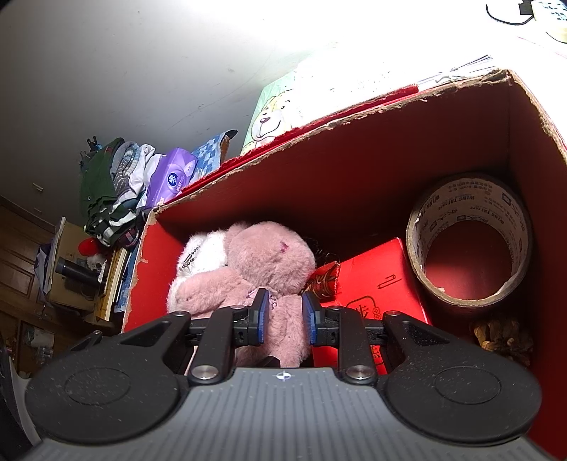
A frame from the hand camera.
<question>the depth at the point at (228, 296)? I need it in centimeters. Roughly is fine.</question>
<answer>16cm</answer>
<question>How far from the camera would you say the point at (253, 199) is? I need it in centimeters. Roughly is fine.</question>
<answer>19cm</answer>
<question>How far away does the point at (271, 354) sit from the point where this was shot? I need it in centimeters. Roughly is fine.</question>
<answer>15cm</answer>
<question>Along the camera's depth axis, how much farther is the point at (183, 272) than the point at (271, 324)? I need it in centimeters. Roughly is fine.</question>
<answer>4cm</answer>
<question>Determine the distance from the point at (271, 324) to the point at (155, 29). I need it in centimeters. Roughly is fine.</question>
<answer>58cm</answer>
<question>In this photo, does the point at (448, 65) lie less than 10cm from the point the shot was taken from?</question>
<answer>no</answer>
<question>From the point at (183, 272), how far is the point at (448, 65)? I need it in centimeters. Roughly is fine.</question>
<answer>35cm</answer>
<question>Report the point-to-point distance between the point at (271, 354) and the point at (253, 199). I need it in centimeters. Roughly is fine.</question>
<answer>11cm</answer>
